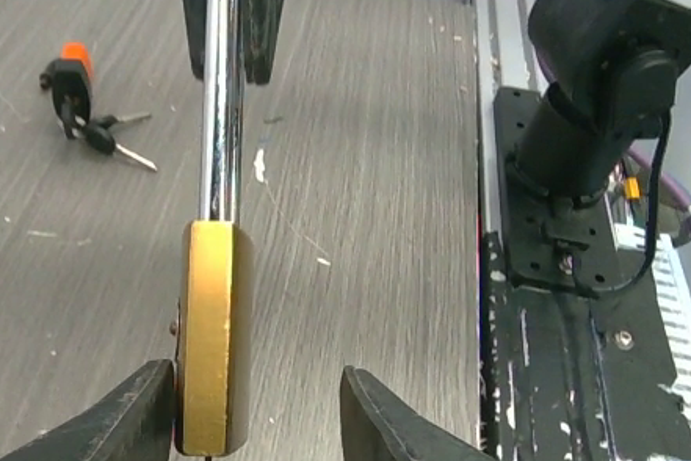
the key located at (97, 137) along-axis offset from fingertips: 25.8 cm
the key located at (97, 137) left/right of gripper: left
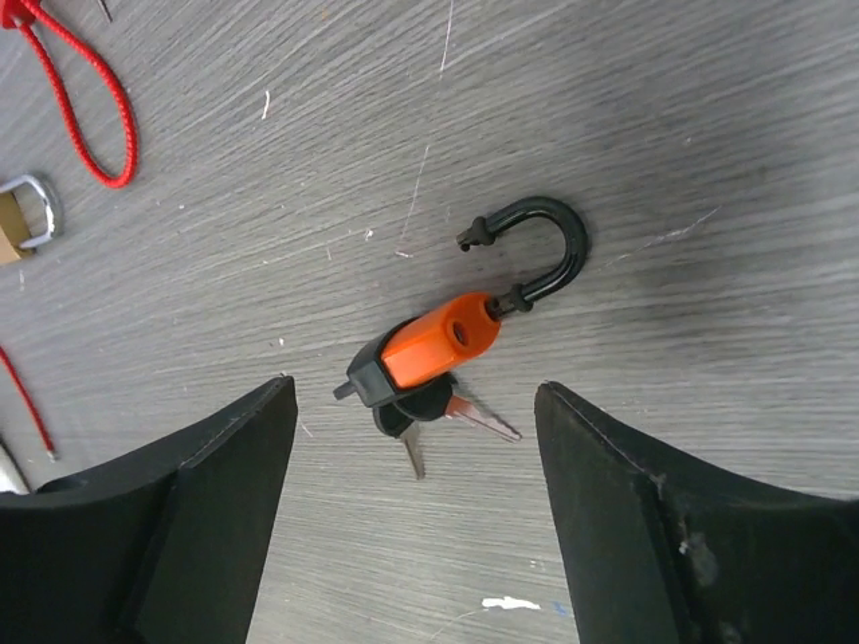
the padlock located at (19, 244) along-axis offset from fingertips: 21.3 cm
the padlock located at (19, 244) left/right of gripper: left
